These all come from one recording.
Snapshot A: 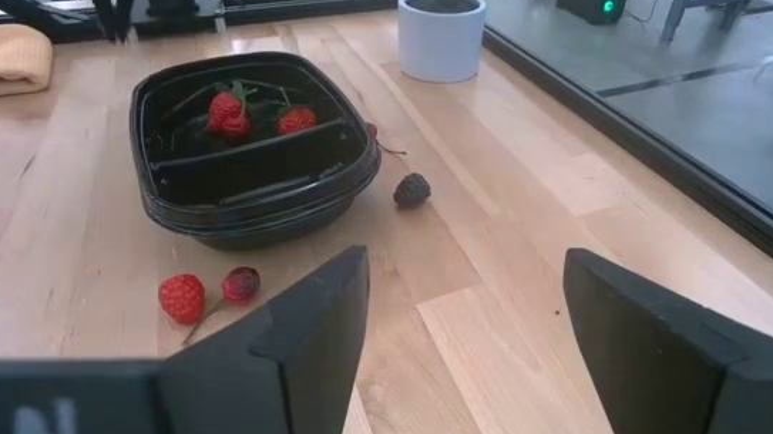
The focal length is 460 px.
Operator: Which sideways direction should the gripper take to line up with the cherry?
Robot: Left
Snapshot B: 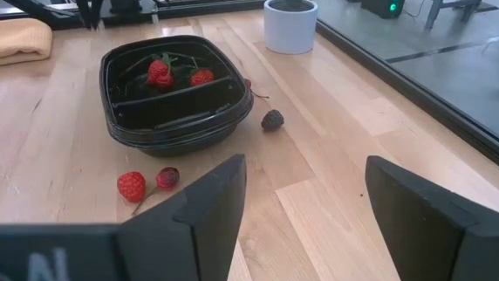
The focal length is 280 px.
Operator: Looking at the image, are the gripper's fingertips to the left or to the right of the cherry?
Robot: Right
